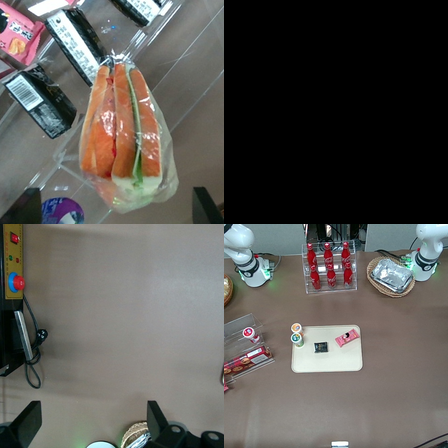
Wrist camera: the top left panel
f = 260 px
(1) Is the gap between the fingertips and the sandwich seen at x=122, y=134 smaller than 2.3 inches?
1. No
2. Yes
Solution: 2
